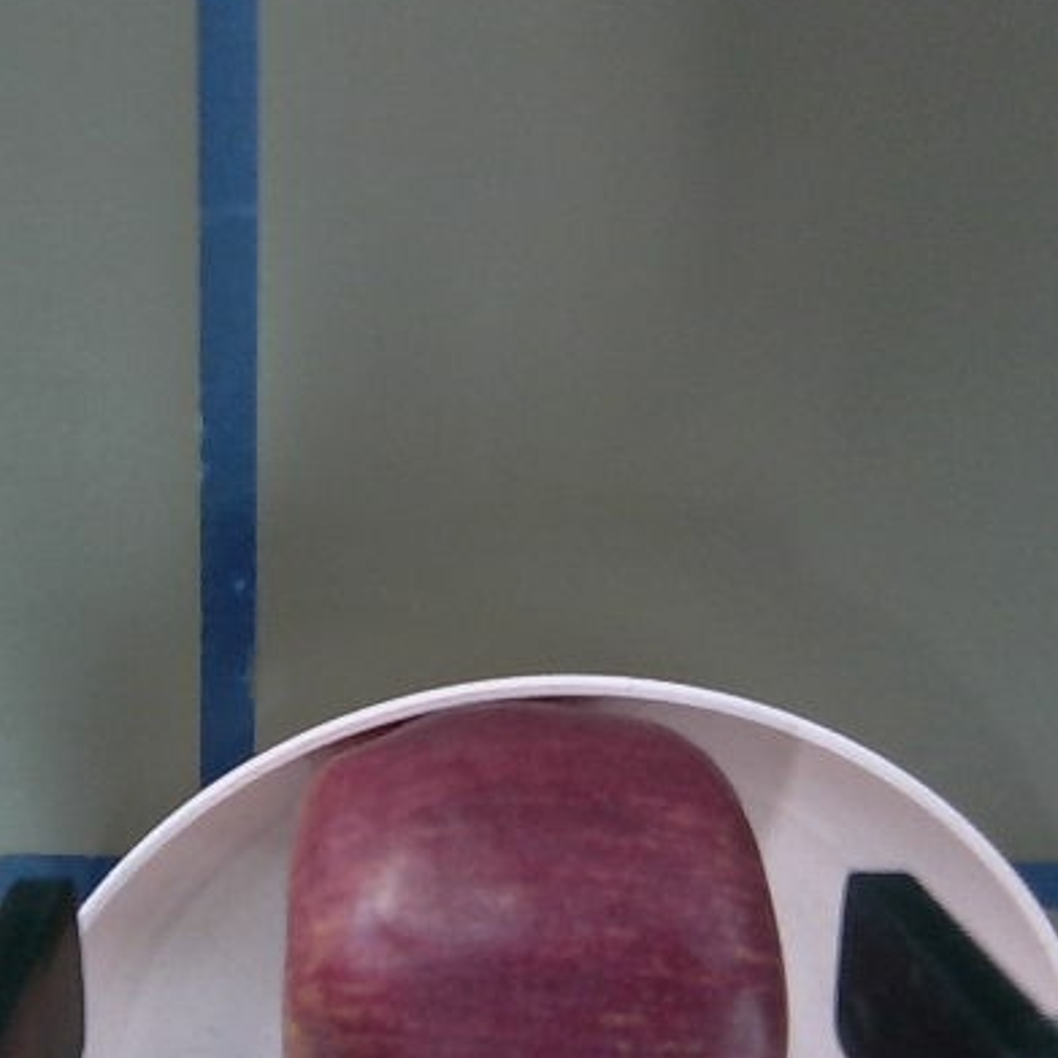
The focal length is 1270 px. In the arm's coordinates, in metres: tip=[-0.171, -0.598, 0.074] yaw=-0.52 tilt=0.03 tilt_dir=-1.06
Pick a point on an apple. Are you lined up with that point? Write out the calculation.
Apple: pixel (539, 1010)
Going straight down, the gripper lands at: (456, 913)
Offset right in the picture ≈ 0.010 m
Offset up in the picture ≈ -0.009 m
Picture right, in the arm's axes = (cos(yaw), sin(yaw)) = (cos(-0.52), sin(-0.52)) = (0.868, -0.497)
Picture up, in the arm's axes = (-sin(yaw), cos(yaw)) = (0.497, 0.868)
Move = offset right × picture right + offset up × picture up = 0.010 × (0.868, -0.497) + (-0.009) × (0.497, 0.868) = (0.004, -0.013) m
Goal = tip + move = (-0.171, -0.598) + (0.004, -0.013) = (-0.167, -0.611) m
Length of the move = √(0.004² + (-0.013)²) = 0.014 m
Lined up (within 0.02 m)? 0.014 < 0.02, so yes
